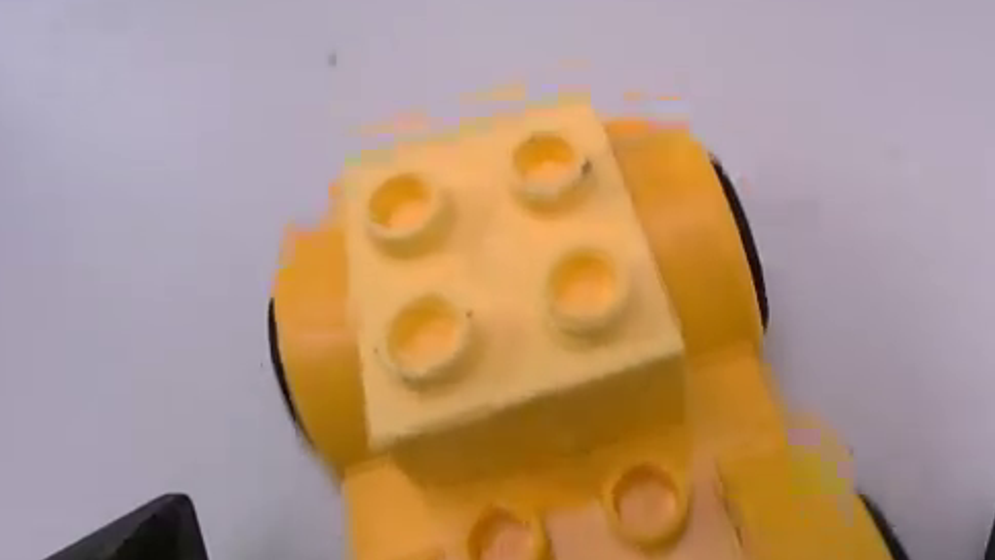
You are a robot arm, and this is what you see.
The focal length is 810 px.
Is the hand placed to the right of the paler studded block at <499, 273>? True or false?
True
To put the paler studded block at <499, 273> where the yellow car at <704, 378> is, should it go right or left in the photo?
Right
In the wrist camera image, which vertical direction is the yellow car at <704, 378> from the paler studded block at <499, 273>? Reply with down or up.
Down
